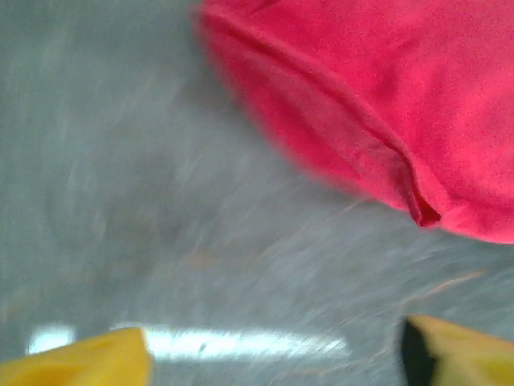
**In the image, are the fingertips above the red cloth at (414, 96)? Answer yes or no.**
No.

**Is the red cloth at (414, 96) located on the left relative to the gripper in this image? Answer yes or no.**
no

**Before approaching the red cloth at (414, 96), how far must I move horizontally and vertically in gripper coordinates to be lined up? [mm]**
The gripper should go 103 mm to the right and 30 mm up.

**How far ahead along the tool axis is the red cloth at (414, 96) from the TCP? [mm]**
It's 201 mm.

